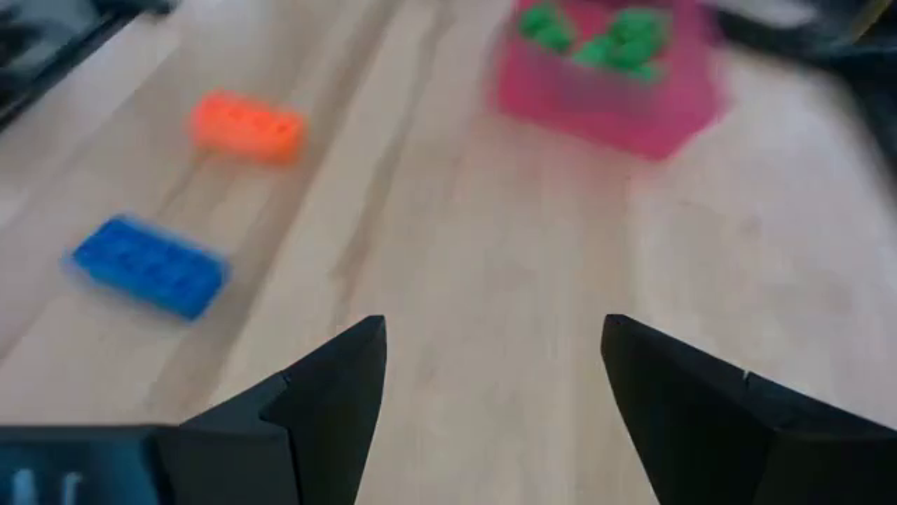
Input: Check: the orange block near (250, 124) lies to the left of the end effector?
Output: Yes.
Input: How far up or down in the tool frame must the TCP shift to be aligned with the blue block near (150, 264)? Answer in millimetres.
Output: Down 27 millimetres.
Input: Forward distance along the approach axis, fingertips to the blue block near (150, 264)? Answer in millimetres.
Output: Roughly 112 millimetres.
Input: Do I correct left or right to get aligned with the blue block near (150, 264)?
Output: Left.
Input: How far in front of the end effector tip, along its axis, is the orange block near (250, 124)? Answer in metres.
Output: Roughly 0.205 metres.
